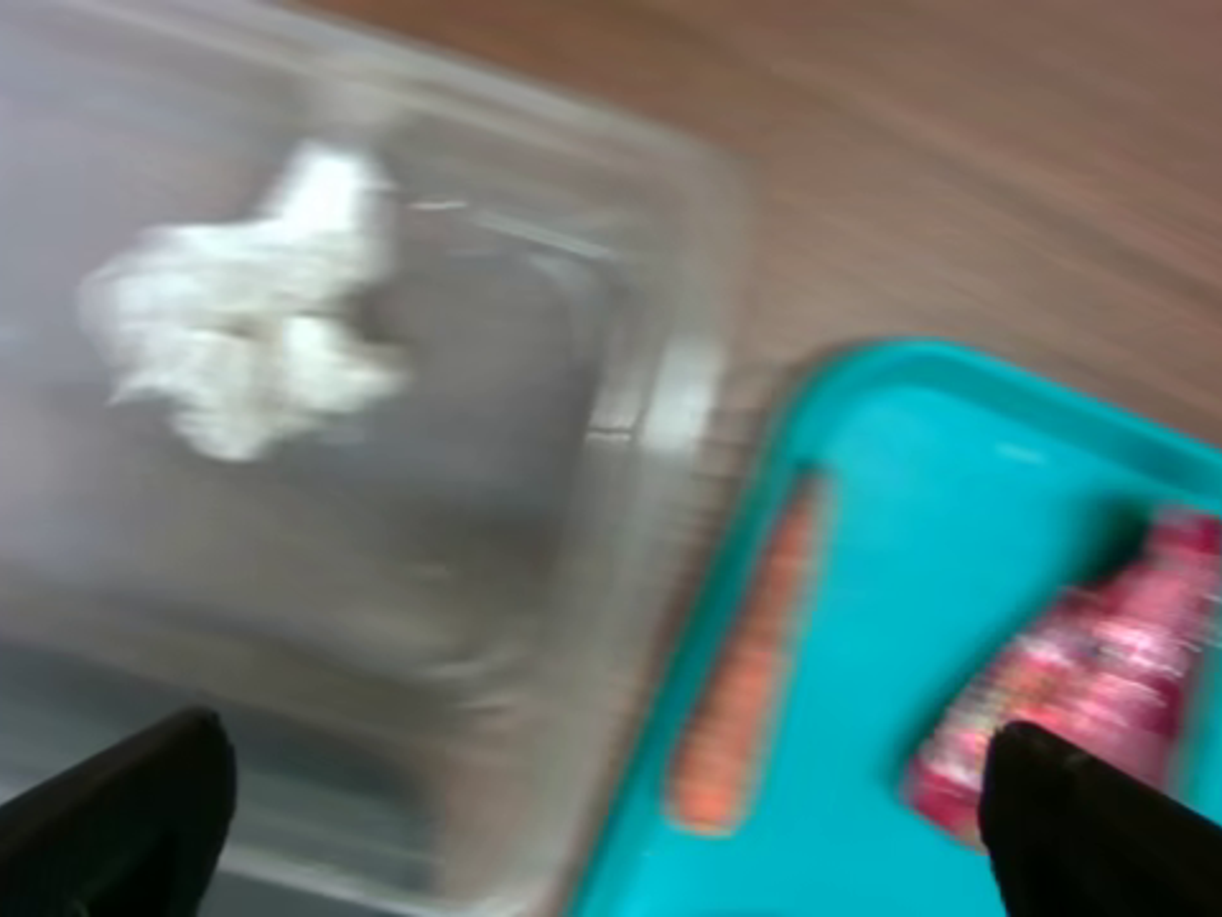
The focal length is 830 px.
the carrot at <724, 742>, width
Approx. 1 inch

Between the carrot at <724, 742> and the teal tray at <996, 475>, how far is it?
Approx. 5 inches

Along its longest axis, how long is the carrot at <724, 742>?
Approx. 5 inches

